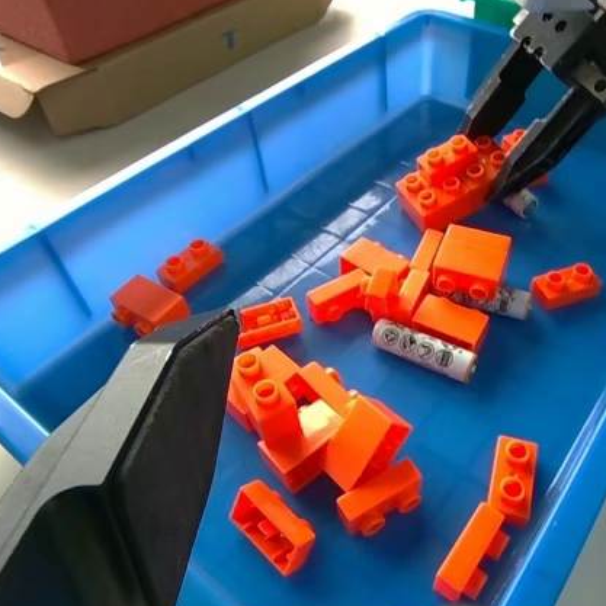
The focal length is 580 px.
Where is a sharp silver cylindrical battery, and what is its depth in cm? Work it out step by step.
Location: (416, 348)
Edges: (374, 330), (474, 369)
Size in the image = √((474 − 374)² + (369 − 330)²) = 107 px
Real size ≈ 4.4 cm
Depth = focal length × real size / size in the image = 580 × 4.4 / 107 = 23.9 cm
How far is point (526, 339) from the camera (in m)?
0.251
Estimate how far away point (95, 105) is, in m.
0.364
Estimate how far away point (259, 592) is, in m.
0.181
